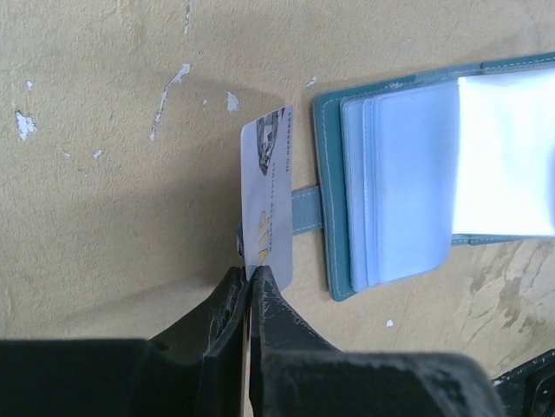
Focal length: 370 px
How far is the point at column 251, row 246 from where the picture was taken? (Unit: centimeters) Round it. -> 13
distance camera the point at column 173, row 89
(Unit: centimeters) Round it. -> 13
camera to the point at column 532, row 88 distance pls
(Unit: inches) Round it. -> 7
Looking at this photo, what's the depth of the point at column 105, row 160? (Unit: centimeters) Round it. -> 13
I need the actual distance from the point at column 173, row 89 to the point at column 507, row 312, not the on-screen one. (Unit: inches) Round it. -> 12
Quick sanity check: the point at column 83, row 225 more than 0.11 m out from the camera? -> yes
